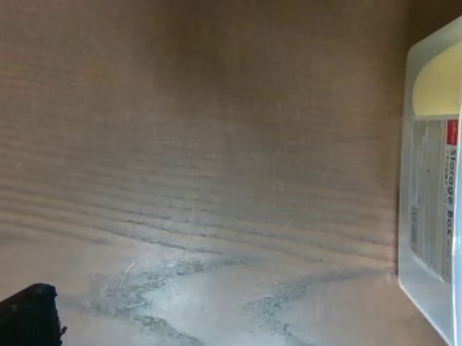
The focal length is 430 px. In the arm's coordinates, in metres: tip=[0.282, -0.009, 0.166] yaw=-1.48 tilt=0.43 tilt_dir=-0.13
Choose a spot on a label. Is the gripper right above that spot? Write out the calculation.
Label: pixel (433, 131)
Going straight down, the gripper lands at: (225, 194)
Error right in the image: about 0.106 m
Error up in the image: about 0.041 m
Image right, in the arm's axes = (cos(yaw), sin(yaw)) = (cos(-1.48), sin(-1.48)) = (0.091, -0.996)
Image up, in the arm's axes = (-sin(yaw), cos(yaw)) = (0.996, 0.091)
Move = error right * image right + error up * image up = 0.106 * (0.091, -0.996) + 0.041 * (0.996, 0.091) = (0.050, -0.102) m
Target = tip + move = (0.282, -0.009) + (0.050, -0.102) = (0.332, -0.111) m
Distance to move = sqrt(0.050^2 + (-0.102)^2) = 0.114 m
Lined up (within 0.02 m)? 0.114 >= 0.02, so no
